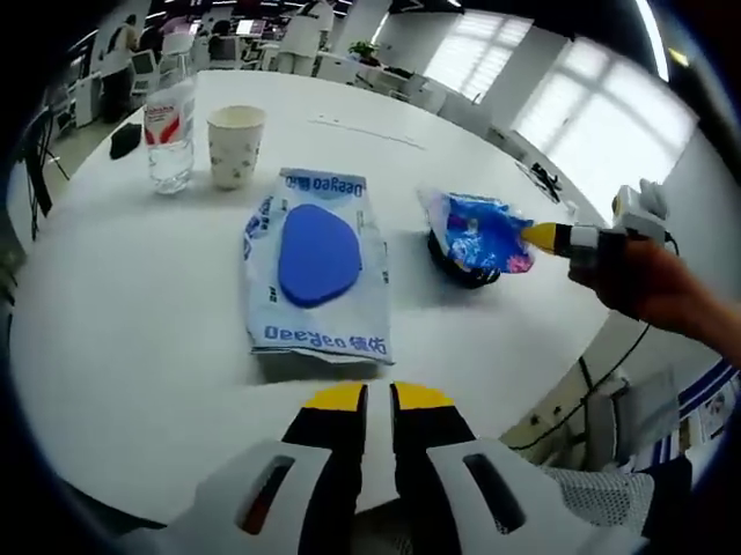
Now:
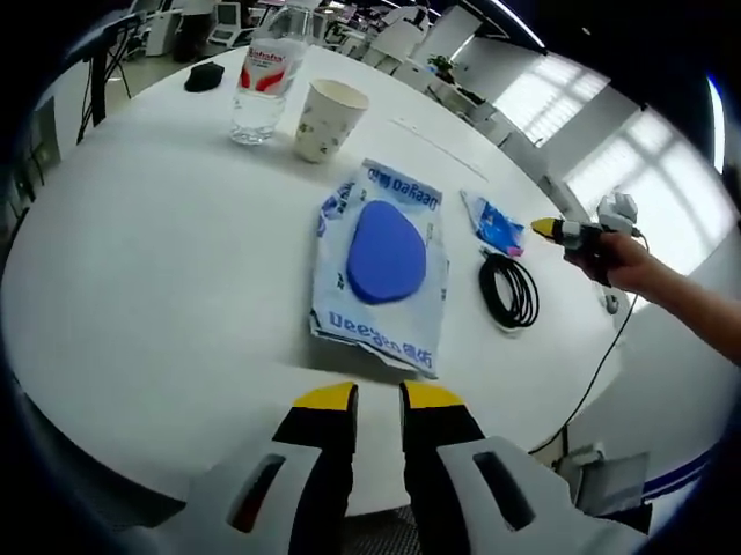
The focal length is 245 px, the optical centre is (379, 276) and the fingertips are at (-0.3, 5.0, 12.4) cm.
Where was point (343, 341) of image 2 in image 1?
[278, 351]
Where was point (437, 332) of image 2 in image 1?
[386, 316]
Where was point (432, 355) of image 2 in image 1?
[385, 341]
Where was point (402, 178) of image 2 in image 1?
[321, 175]
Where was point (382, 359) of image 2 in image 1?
[324, 358]
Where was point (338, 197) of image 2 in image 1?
[260, 214]
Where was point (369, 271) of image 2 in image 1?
[301, 276]
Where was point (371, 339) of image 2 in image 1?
[309, 342]
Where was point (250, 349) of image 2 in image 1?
[208, 381]
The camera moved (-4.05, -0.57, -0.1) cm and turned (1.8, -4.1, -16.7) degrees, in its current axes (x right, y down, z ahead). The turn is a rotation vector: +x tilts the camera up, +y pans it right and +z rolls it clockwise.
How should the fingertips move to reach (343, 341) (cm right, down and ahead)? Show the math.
Same point in image 1: (278, 351)
Lens distortion: too large to triangulate
Depth ≈ 13.4 cm
Right of the camera = (x - centre x) × depth / focal length = (343 - 379) × 13.4 / 245 = -2.0 cm
Down from the camera = (y - centre y) × depth / focal length = (341 - 276) × 13.4 / 245 = 3.6 cm
Offset = (right, down, depth) - fingertips = (-2.0, 3.6, 13.4) - (-0.3, 5.0, 12.4) = (-1.7, -1.4, 1.0) cm
Would closing now pinch that exact spot? maybe
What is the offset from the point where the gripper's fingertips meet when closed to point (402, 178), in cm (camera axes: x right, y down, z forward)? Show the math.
Same point in image 1: (321, 175)
Lens distortion: too large to triangulate
Depth ≈ 26.1 cm
Right of the camera ≈ 2.6 cm
Down from the camera ≈ -11.1 cm
Offset = (right, down, depth) - fingertips = (2.6, -11.1, 26.1) - (-0.3, 5.0, 12.4) = (2.9, -16.1, 13.7) cm
Would closing now pinch that exact spot? no
